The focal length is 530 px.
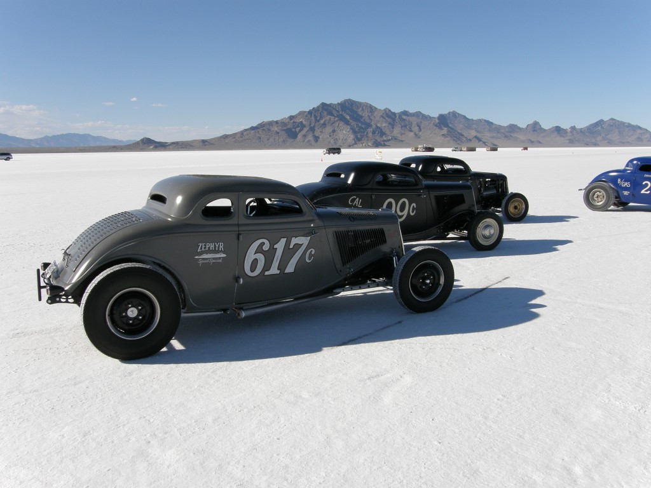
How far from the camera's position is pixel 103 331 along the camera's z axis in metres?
4.60

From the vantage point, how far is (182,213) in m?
5.13

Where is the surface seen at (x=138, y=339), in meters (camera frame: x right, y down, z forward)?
(-1.66, 0.85, 4.72)

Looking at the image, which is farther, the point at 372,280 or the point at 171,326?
the point at 372,280

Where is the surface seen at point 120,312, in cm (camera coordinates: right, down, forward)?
(-181, 60, 470)

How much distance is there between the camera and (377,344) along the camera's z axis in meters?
5.23

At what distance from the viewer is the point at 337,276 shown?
600cm

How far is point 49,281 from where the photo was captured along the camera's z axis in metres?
5.11

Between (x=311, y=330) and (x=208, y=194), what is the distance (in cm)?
177

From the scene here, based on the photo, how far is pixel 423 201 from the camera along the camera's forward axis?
32.7 ft

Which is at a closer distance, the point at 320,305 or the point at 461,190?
the point at 320,305

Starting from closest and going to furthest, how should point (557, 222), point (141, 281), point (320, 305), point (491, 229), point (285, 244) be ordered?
point (141, 281)
point (285, 244)
point (320, 305)
point (491, 229)
point (557, 222)

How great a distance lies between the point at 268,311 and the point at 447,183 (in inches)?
220

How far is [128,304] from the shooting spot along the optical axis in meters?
4.71

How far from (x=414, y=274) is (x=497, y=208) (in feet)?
31.7

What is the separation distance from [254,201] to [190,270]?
5.60 feet

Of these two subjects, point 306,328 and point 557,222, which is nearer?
point 306,328

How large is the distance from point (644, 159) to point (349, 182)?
9836mm

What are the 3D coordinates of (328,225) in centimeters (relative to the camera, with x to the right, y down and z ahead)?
(4, -21, 591)

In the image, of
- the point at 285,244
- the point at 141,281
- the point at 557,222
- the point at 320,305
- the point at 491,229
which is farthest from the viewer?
the point at 557,222

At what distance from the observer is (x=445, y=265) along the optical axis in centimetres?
626

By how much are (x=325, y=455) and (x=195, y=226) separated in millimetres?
2614

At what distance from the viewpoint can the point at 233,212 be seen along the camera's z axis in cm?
530
